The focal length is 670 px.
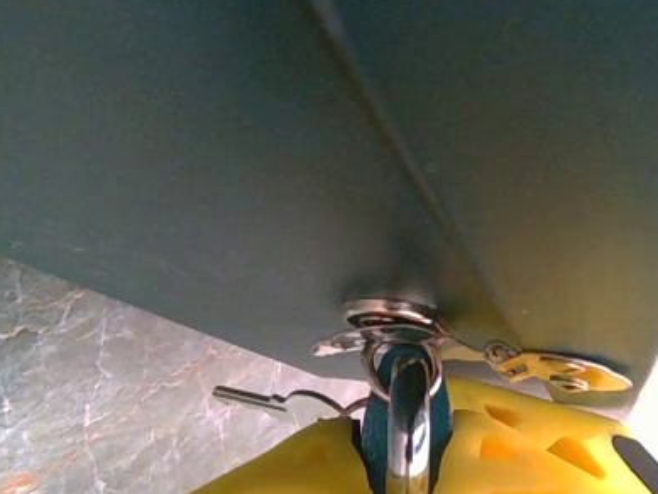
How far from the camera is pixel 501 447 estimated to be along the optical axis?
0.082m

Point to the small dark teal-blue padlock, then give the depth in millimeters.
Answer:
(405, 454), 71 millimeters

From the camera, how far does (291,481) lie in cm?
7.6

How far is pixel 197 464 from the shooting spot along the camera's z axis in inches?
7.08

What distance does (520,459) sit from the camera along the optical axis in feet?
0.257

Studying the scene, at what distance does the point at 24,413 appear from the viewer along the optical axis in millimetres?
126

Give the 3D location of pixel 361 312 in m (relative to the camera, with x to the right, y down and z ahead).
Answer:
(0.004, 0.008, 0.083)

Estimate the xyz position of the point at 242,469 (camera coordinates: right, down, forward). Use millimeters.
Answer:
(-10, 26, 80)

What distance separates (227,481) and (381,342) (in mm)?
24

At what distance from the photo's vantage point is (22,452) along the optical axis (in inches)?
5.04

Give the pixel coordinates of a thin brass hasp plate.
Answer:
[562,374]

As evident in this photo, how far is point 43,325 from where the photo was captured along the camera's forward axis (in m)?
0.124

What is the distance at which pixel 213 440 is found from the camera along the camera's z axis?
185mm

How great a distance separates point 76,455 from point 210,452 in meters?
0.049
